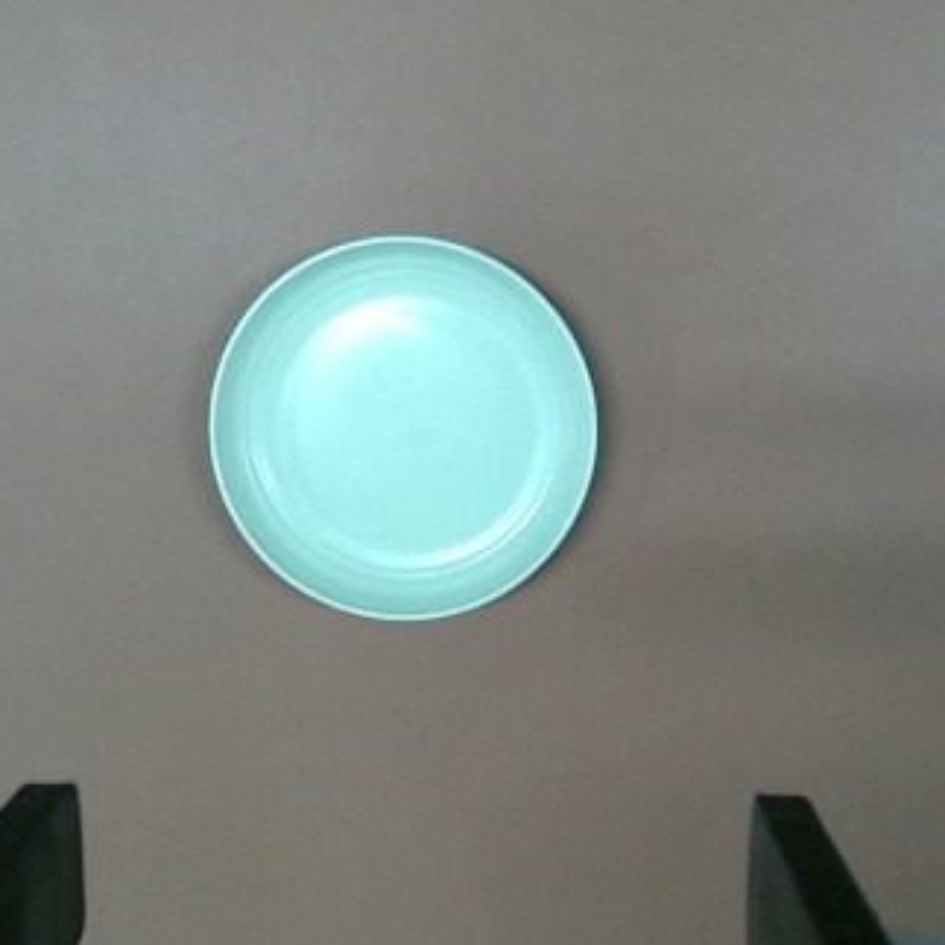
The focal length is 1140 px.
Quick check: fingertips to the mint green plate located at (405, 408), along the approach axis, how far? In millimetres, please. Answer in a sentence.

The fingertips would draw level with the mint green plate located at (405, 408) after a forward move of 443 mm.

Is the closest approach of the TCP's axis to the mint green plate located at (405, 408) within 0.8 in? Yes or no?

No

